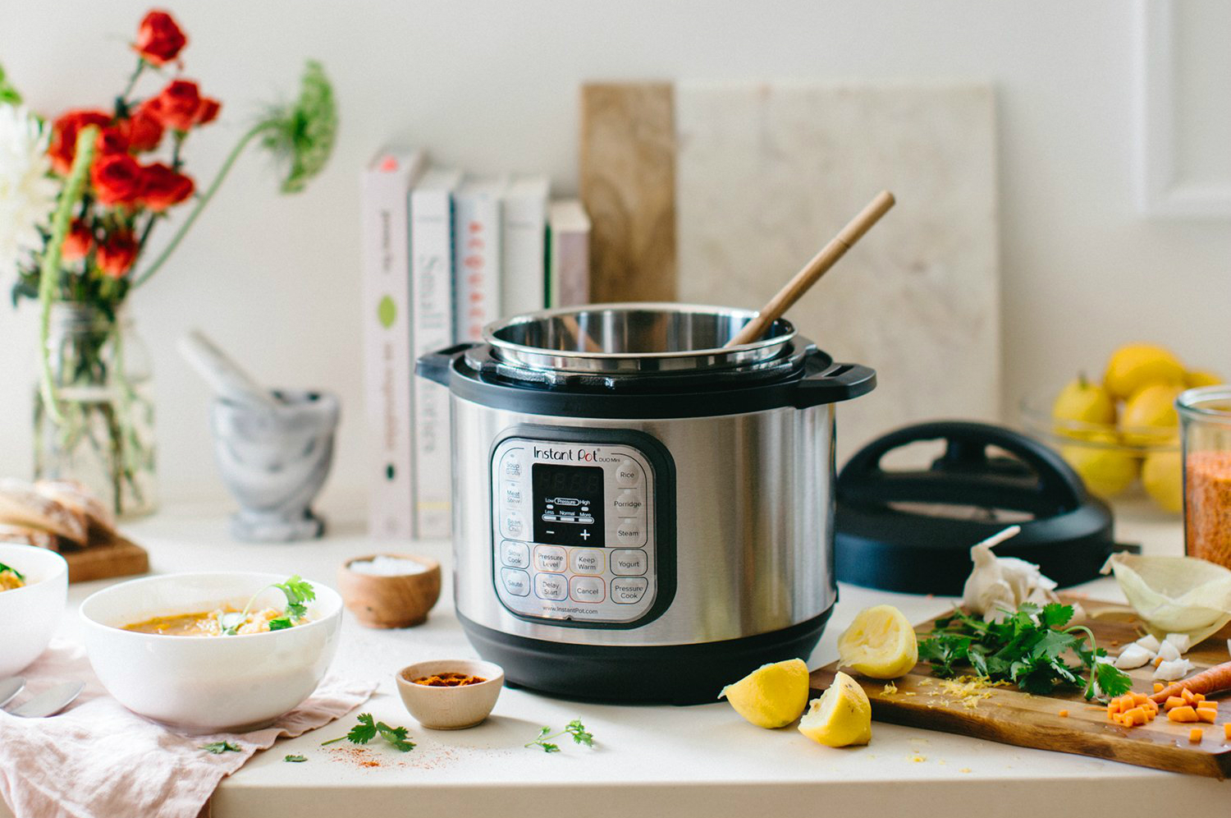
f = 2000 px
<question>What's the straight distance from the stainless steel inner pot at [634, 337] over to the white ceramic bowl at [207, 660], in feet?</question>
<answer>~1.4 ft</answer>
<question>Checking: how far is the instant pot pressure cooker at [642, 495] from my camera right now, in feet?</question>
<answer>~4.4 ft</answer>
<question>In this picture, how far from the camera is the black pressure cooker lid at [963, 510], in feet?</question>
<answer>~5.7 ft</answer>
<question>Along the viewing direction, how far away is the glass vase at [96, 408], in feet?</question>
<answer>~6.0 ft</answer>
<question>If I'm looking through this camera, how far away is the stainless steel inner pot at [634, 337], in feet?</question>
<answer>~5.1 ft</answer>
<question>Which of the two, the white ceramic bowl at [207, 660] or the surface at [526, 234], is further from the camera?</question>
<answer>the surface at [526, 234]</answer>
